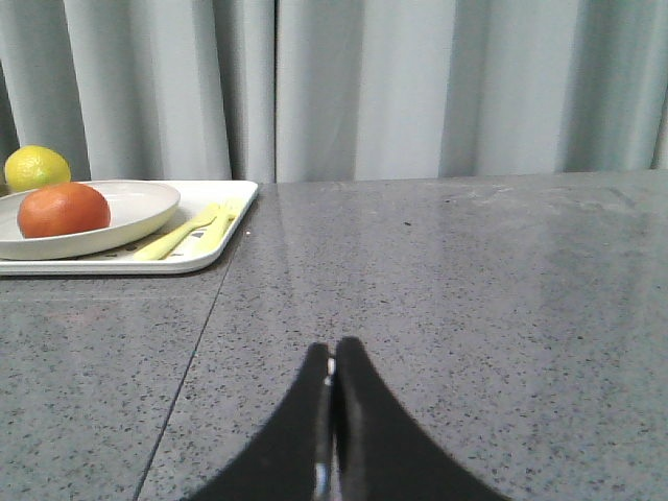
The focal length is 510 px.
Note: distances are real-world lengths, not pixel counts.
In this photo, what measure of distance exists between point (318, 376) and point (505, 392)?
21.0 cm

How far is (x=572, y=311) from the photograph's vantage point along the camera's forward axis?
1.163 feet

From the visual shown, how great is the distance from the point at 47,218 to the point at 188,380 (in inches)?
9.07

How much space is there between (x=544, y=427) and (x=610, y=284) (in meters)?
0.188

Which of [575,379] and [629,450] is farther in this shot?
[575,379]

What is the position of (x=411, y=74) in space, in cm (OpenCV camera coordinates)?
(10.6, -21.5, 67.7)

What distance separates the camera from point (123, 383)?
289 mm

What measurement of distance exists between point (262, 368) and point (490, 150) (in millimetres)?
549

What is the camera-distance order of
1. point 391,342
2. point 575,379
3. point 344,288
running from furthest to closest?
point 344,288, point 391,342, point 575,379

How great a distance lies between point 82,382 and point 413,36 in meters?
0.556

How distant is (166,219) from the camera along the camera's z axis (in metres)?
0.503

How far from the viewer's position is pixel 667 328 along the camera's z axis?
331 mm

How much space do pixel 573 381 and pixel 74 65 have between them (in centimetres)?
66.2

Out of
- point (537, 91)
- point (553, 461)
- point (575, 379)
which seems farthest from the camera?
point (537, 91)

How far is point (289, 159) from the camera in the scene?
704 mm

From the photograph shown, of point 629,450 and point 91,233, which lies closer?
point 629,450

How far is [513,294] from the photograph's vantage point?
378 millimetres

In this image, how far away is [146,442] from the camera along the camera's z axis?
0.806ft

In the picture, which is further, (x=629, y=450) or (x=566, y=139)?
(x=566, y=139)

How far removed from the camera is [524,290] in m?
0.385

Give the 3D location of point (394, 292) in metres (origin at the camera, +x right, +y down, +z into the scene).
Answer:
(0.048, 0.041, 0.386)

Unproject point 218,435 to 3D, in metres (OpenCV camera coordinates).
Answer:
(-0.054, 0.095, 0.248)

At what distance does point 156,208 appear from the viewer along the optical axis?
57.5 cm
